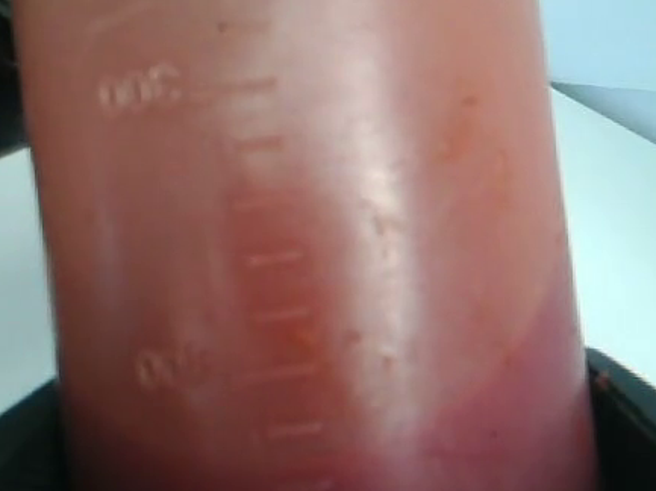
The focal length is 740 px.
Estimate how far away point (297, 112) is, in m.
0.073
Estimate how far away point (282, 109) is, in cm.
7.2
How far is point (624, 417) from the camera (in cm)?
9.0
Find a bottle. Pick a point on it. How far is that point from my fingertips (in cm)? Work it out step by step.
Where the fingertips would meet: pixel (343, 439), depth ≈ 12.0 cm
Bottle: pixel (323, 350), depth ≈ 7.2 cm
Ahead = object depth − fingertip depth = 7.2 − 12.0 = -4.8 cm
Right of the fingertips ≈ -0.3 cm
Down from the fingertips ≈ -2.2 cm
Total distance = √(ahead² + right² + down²) = √((-4.8)² + (-0.3)² + (-2.2)²) = 5.3 cm
